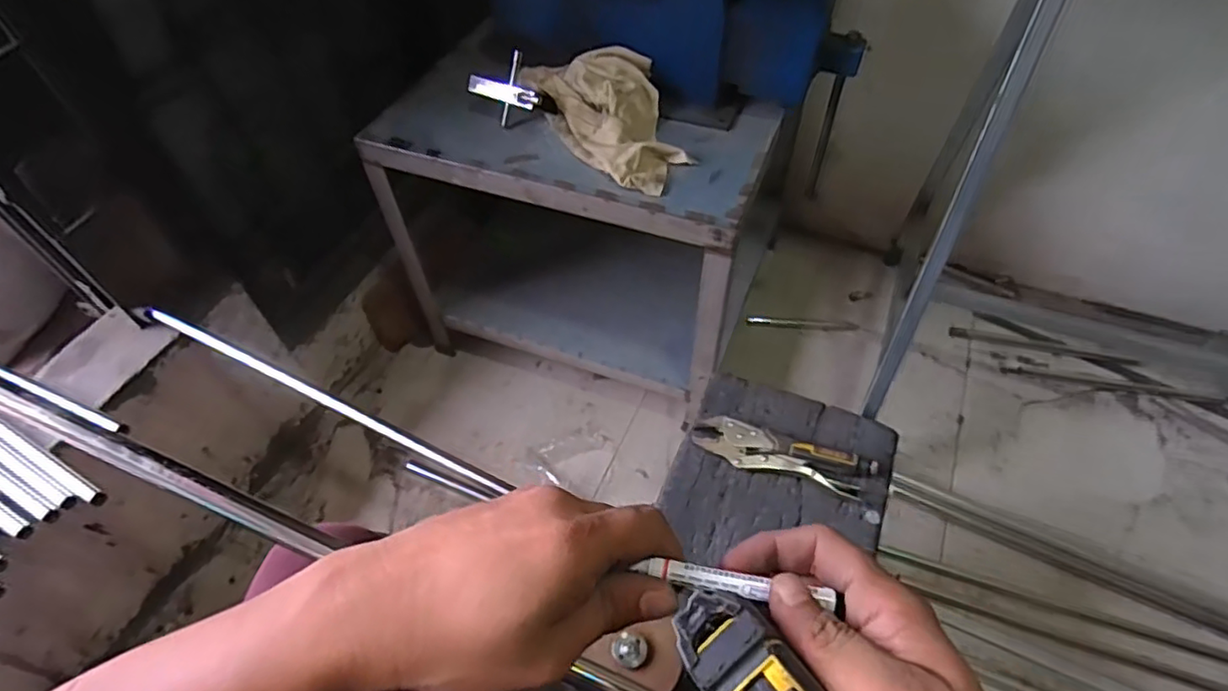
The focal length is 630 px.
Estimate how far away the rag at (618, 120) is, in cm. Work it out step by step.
Opposite edges: (569, 62), (662, 194)
Real span parallel to the image plane ≈ 24.1 cm
Span in pixels = √((662 - 569)² + (194 - 62)²) = 161 px
Distance from the camera = focal length × real span / span in pixels = 630 × 24.1 / 161 = 94.3 cm
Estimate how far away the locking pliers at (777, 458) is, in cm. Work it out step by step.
Opposite edges: (689, 430), (884, 487)
Real span parallel to the image plane ≈ 24.9 cm
Span in pixels = √((884 - 689)² + (487 - 430)²) = 203 px
Distance from the camera = focal length × real span / span in pixels = 630 × 24.9 / 203 = 77.3 cm
